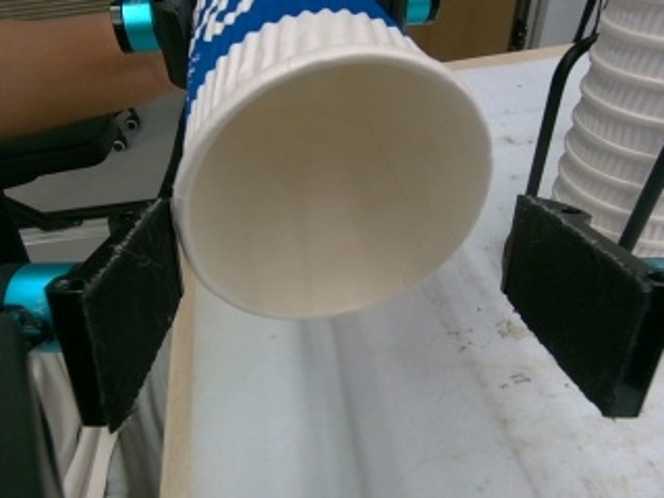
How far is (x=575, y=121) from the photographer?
0.728 ft

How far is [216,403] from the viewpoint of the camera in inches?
8.87

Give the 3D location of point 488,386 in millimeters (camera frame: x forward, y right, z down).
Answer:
(224, 76, 67)

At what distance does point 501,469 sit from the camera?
0.634 feet

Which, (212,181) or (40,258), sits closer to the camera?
(212,181)

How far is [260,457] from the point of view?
0.202 meters

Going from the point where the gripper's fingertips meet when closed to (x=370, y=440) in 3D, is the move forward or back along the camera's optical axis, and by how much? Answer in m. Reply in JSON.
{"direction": "forward", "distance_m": 0.093}

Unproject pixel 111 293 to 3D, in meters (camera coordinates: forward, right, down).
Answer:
(0.073, -0.037, 0.007)

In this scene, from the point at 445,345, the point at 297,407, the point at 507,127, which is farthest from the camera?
the point at 507,127

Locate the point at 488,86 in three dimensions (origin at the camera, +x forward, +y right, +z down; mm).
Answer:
(513, 174, -182)

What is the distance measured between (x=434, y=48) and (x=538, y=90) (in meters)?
1.592

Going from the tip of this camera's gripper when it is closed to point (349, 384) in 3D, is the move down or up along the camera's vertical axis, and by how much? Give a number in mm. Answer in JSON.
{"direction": "down", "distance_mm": 62}

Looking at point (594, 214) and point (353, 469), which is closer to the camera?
point (353, 469)

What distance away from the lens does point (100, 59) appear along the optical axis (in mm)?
327

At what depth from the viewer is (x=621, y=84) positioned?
0.191 meters

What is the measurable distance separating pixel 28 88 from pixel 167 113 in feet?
6.412

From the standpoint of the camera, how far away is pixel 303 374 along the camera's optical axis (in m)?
0.235

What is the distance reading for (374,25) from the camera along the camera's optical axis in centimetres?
10.6

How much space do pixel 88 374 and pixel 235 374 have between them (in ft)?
0.573

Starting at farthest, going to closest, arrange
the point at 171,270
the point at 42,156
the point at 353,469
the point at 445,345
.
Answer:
the point at 42,156
the point at 445,345
the point at 353,469
the point at 171,270

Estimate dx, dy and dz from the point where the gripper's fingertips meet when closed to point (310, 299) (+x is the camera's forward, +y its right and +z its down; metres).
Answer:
(0.023, -0.009, 0.009)

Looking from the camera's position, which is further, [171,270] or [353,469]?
[353,469]

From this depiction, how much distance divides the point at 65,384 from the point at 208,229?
257 millimetres

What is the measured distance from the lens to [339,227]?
0.134 meters

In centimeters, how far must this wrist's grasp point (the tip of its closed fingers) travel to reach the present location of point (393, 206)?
3.1

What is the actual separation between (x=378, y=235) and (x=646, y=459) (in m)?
0.159

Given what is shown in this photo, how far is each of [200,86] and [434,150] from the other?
0.062m
